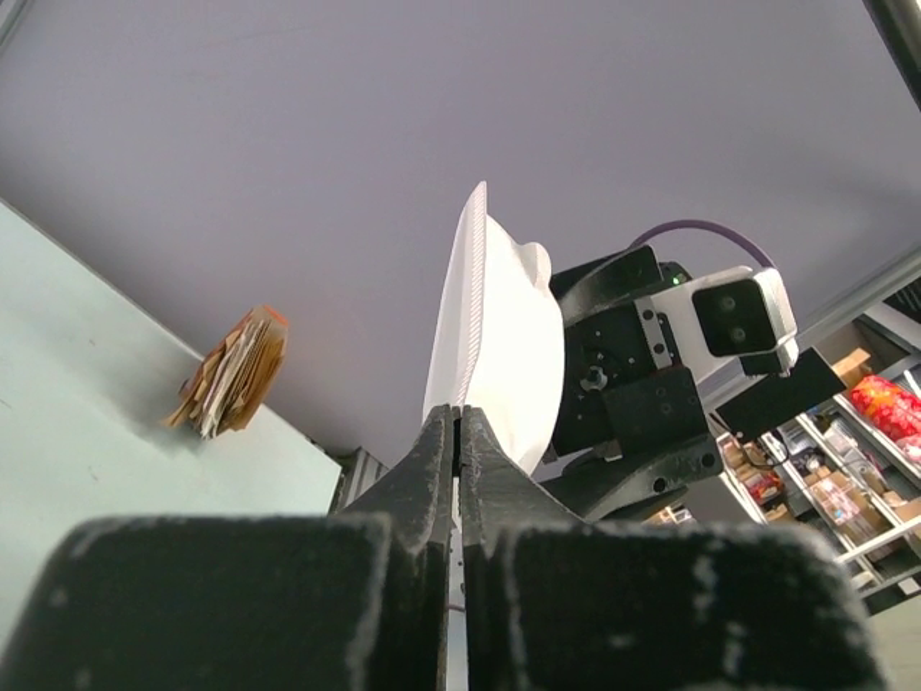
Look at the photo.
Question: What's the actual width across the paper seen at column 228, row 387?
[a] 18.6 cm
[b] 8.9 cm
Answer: [b]

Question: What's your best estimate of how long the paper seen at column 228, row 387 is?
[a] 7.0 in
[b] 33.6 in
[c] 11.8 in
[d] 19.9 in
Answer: [a]

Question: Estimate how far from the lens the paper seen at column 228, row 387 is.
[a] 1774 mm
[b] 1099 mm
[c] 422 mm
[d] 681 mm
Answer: [d]

